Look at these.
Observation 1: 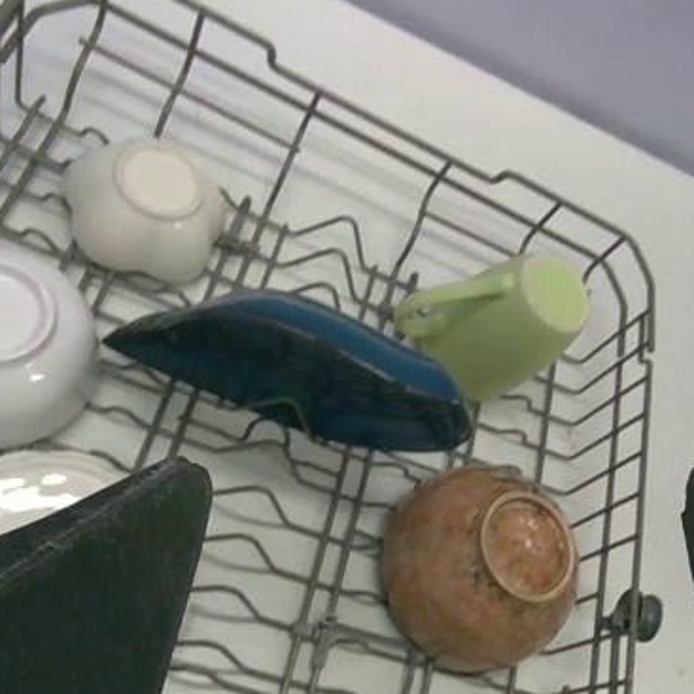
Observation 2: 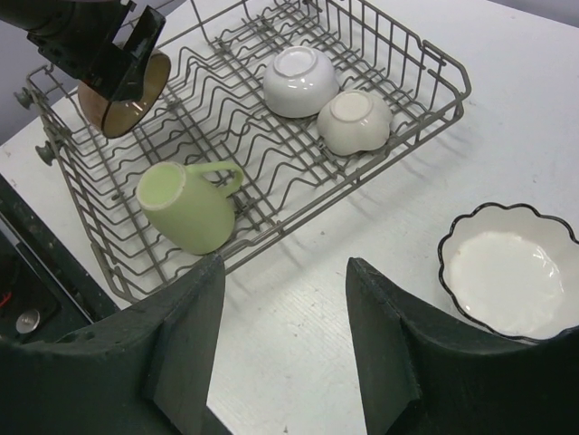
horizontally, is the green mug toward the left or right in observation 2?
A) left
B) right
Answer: A) left
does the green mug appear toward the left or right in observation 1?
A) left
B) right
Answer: B) right
